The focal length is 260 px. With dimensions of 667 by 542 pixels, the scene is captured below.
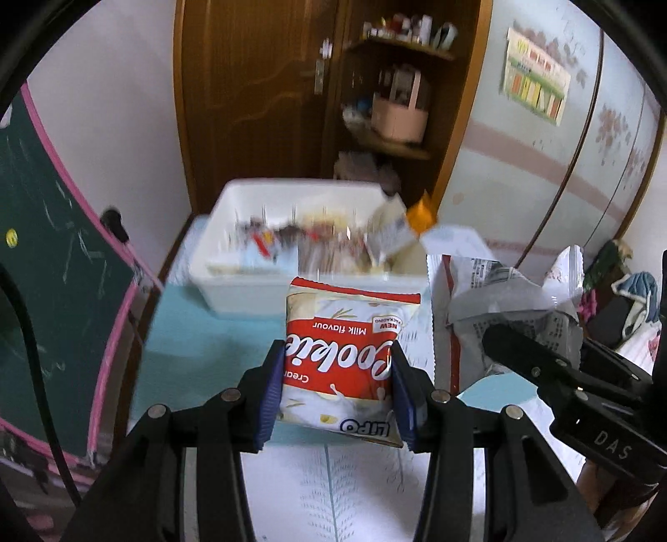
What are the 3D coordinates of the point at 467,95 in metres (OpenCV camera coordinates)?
(0.444, -0.611, 0.583)

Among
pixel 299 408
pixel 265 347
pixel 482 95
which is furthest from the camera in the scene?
pixel 482 95

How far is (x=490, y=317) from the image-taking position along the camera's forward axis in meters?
0.124

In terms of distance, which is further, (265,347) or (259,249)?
(259,249)

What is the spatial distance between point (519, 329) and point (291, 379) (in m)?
0.122

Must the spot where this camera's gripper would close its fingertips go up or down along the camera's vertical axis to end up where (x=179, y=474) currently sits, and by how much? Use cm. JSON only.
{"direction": "down", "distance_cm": 2.3}

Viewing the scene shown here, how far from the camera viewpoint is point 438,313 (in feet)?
0.494

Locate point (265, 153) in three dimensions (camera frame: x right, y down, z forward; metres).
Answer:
(-0.380, -0.742, 1.314)

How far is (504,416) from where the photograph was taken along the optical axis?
0.060 meters

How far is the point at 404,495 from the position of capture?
7.84 inches

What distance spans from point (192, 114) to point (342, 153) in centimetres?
90.0

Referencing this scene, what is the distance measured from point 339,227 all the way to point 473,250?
1.029ft

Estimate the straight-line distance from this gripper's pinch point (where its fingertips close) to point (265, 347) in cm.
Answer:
20.6

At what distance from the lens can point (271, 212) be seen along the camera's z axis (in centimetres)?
47.4

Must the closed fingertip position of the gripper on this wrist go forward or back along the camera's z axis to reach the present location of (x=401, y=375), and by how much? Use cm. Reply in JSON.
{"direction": "back", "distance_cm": 4.0}

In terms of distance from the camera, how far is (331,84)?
3.389ft

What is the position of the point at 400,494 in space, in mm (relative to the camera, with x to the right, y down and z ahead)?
(75, 230, 200)

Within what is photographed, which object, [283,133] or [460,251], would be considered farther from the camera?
[283,133]

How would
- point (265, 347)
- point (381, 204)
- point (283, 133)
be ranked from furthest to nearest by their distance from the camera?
point (283, 133)
point (381, 204)
point (265, 347)

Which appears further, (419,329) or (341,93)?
(341,93)

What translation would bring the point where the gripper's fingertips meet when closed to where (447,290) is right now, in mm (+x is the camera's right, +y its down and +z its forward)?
(72, -30, 17)

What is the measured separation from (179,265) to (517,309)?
0.459m

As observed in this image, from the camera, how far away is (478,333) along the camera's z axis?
129 mm

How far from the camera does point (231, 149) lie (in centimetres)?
125.8

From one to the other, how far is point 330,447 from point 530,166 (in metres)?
1.242

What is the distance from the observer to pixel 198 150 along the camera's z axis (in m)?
1.219

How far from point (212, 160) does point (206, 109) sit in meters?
0.330
